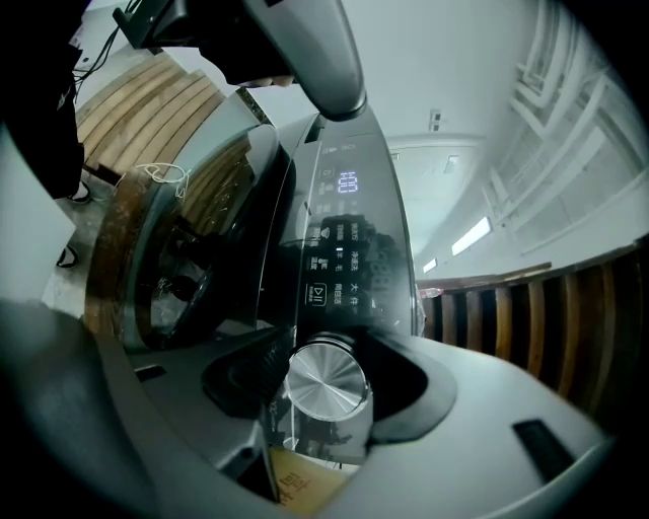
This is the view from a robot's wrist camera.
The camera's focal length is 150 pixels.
Estimate the camera's range to pixel (300, 380).
Answer:
10.2 centimeters
How far is pixel (430, 216) from where the picture was taken?
Answer:
226.2 centimeters
I'd like the distance from the camera to the display.
Answer:
15.3 centimeters
Locate the silver dial with one point.
Answer:
(328, 381)
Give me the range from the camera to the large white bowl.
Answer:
There isn't a large white bowl in this view.
